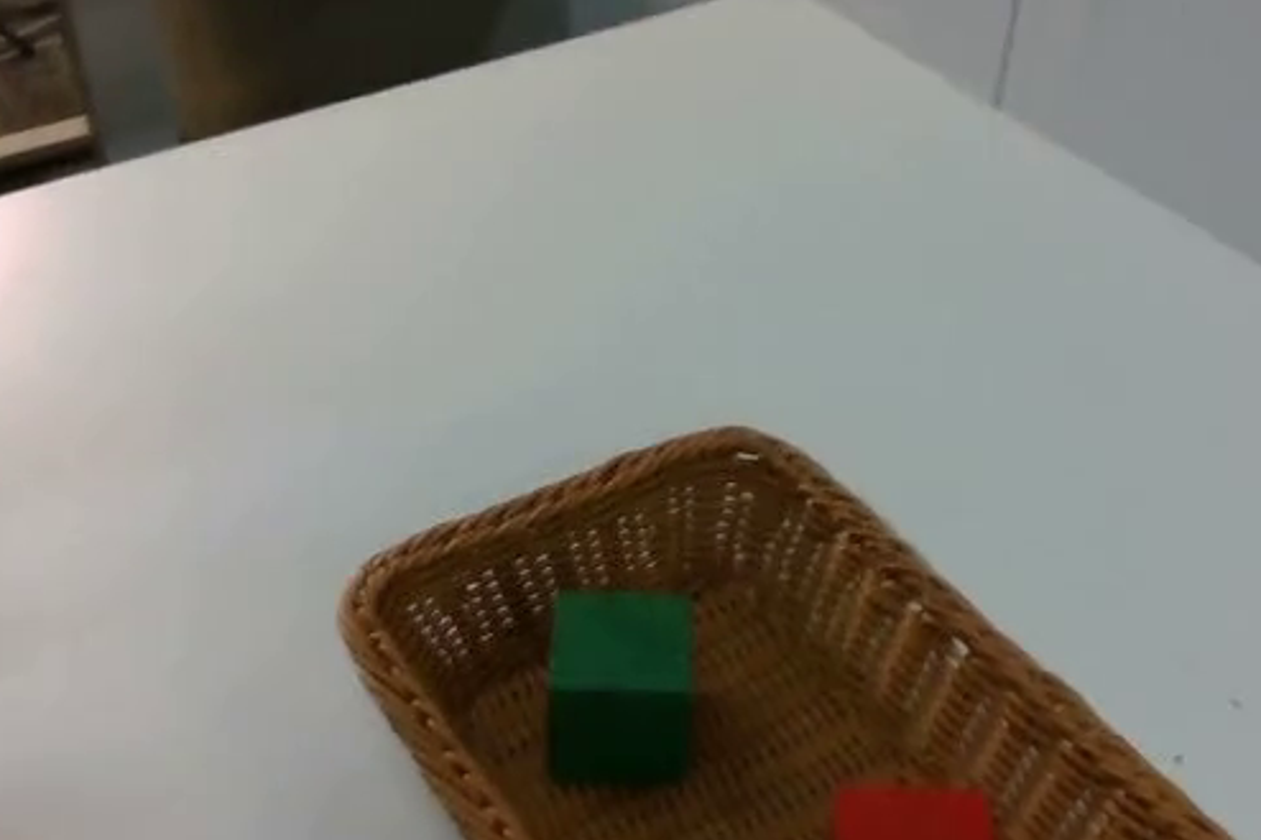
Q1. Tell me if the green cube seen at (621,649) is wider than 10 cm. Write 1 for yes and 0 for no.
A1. 0

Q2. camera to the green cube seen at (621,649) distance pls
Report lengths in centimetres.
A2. 53.5 cm

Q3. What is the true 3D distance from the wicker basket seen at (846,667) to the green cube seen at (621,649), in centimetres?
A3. 10.2 cm

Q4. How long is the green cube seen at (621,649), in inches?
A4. 2.7 in

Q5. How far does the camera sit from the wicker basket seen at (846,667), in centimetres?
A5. 59.3 cm

